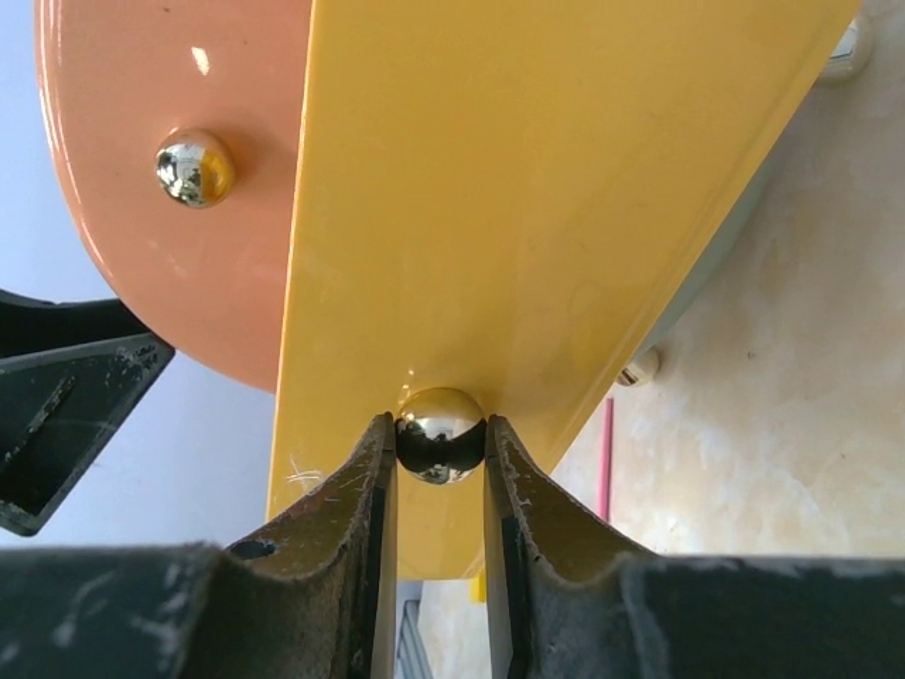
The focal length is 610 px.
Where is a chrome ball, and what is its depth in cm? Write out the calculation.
Position in the image: (440, 416)
Edge pixels: (441, 388), (441, 484)
Span in the image = 484 - 388 = 96 px
Real span ≈ 2.1 cm
Depth = focal length × real span / span in the image = 610 × 2.1 / 96 = 13.3 cm
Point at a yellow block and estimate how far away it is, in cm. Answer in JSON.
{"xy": [540, 135], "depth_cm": 9.9}
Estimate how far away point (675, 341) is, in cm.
29.3
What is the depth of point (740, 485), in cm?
24.0
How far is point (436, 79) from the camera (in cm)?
9.2
